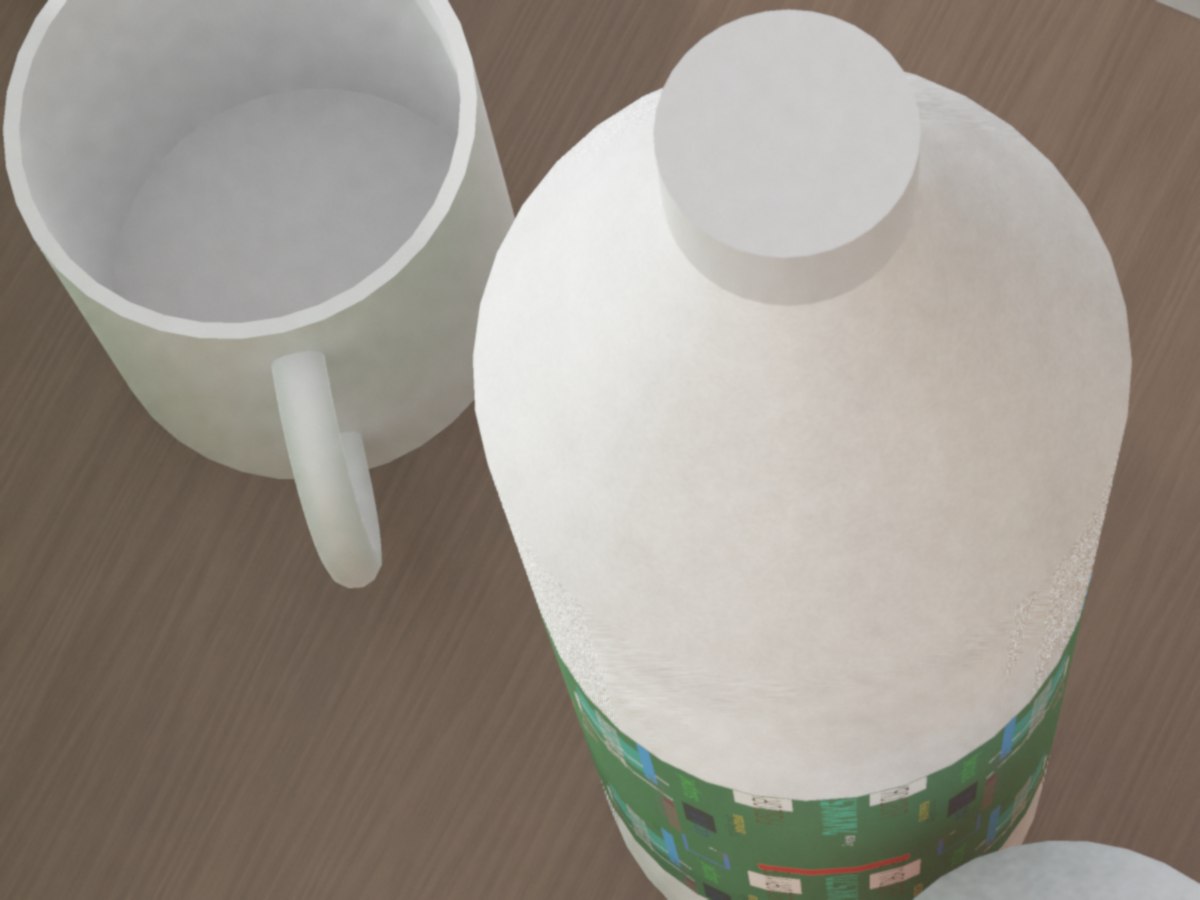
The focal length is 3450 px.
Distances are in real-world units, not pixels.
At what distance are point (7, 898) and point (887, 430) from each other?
320mm

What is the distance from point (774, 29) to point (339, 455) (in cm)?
25.4

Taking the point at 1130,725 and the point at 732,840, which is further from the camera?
the point at 1130,725

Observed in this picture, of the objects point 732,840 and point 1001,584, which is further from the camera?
point 732,840

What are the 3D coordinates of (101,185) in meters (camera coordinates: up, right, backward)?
(0.054, -0.101, -0.702)

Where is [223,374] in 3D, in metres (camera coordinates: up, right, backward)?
(0.014, -0.070, -0.644)

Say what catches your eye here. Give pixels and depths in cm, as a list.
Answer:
- bottle (807, 460): 42.1 cm

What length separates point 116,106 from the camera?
0.69 m

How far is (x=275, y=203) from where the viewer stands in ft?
2.37

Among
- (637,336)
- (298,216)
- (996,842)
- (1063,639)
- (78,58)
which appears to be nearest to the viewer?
(637,336)

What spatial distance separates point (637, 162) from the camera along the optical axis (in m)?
0.43

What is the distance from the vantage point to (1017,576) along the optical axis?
447mm

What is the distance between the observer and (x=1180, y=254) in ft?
2.32

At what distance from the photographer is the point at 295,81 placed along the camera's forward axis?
2.380ft

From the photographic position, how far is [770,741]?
0.49 meters

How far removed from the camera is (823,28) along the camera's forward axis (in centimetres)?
39.1

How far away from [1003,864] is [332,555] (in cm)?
16.0

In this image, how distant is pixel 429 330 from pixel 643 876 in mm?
116
